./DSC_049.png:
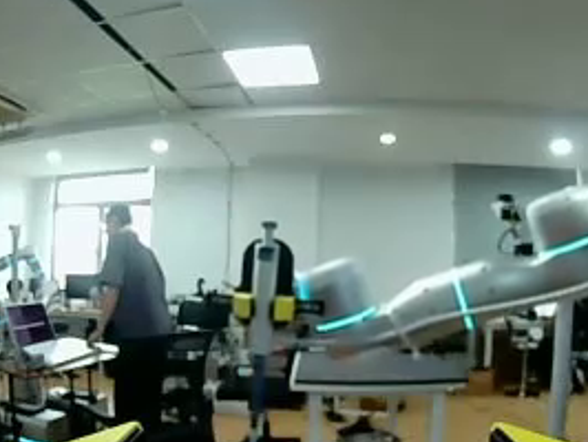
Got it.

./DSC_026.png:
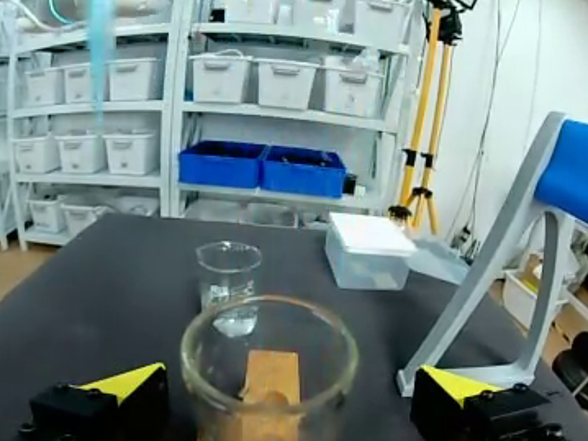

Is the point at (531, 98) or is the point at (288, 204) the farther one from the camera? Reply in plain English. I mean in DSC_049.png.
The farther one is the point at (288, 204).

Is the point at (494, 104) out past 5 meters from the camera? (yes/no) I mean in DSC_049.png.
no

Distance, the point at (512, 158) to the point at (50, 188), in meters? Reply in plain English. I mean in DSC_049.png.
It comes to 5.94 meters.

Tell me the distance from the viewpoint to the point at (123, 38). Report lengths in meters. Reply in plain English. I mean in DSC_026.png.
Estimated at 1.59 meters.

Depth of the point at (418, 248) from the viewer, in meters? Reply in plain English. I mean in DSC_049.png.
It's about 5.30 meters away.

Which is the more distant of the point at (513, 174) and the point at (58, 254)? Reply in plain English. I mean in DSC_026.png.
the point at (513, 174)

